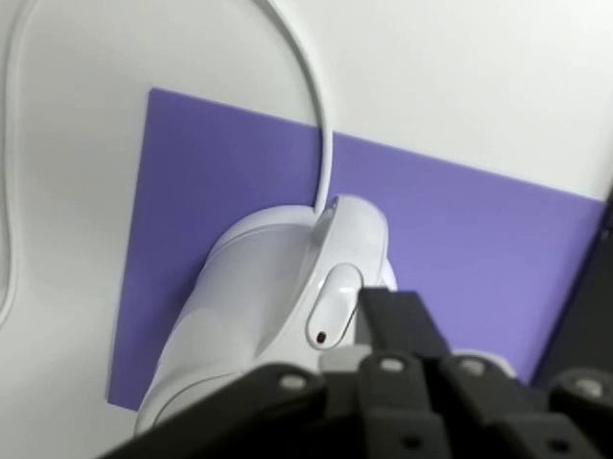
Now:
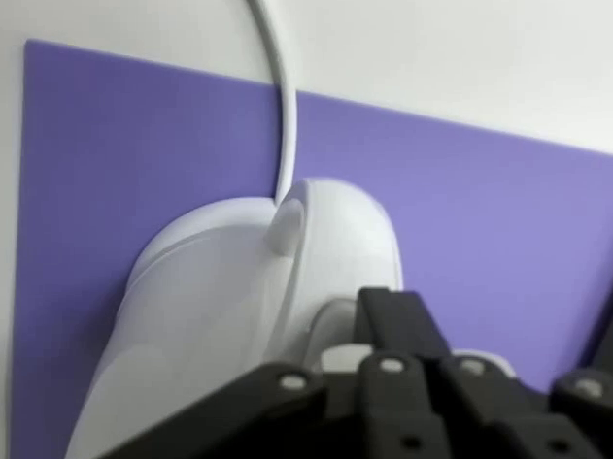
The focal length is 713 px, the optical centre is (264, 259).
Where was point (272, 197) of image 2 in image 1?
[312, 206]
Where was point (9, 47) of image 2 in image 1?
[139, 91]
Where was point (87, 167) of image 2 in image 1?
[184, 177]
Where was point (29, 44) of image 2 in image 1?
[153, 90]
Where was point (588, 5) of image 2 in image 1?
[543, 82]
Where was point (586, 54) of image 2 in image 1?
[543, 117]
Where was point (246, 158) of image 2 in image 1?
[295, 177]
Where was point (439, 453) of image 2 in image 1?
on the gripper
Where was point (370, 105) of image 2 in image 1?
[385, 144]
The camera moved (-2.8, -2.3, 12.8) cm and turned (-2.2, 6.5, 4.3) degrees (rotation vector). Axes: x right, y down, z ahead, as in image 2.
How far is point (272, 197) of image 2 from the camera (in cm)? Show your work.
Same point in image 1: (312, 206)
Lens distortion: small
With the camera's turn undone = (312, 206) rotated by (2.2, -6.5, -4.3) degrees = (226, 178)
Disparity in x = 226 - 272 = -46 px
Pixels from centre = 226 - 264 = -38 px
Depth = (focal length * move right - pixels from centre * move ahead) / disparity = (713 * (-2.8) - (-38) * 12.8) / (-46) = (-1996.4 - (-486.4)) / (-46) = -1510 / (-46) = 32.8 cm
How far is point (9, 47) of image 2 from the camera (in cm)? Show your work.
Same point in image 1: (139, 91)
Lens distortion: small
With the camera's turn undone = (139, 91) rotated by (2.2, -6.5, -4.3) degrees = (38, 70)
Disparity in x = 38 - 9 = 29 px
Pixels from centre = 38 - 264 = -226 px
Depth = (focal length * move right - pixels from centre * move ahead) / disparity = (713 * (-2.8) - (-226) * 12.8) / 29 = (-1996.4 - (-2892.8)) / 29 = 896.4 / 29 = 30.9 cm
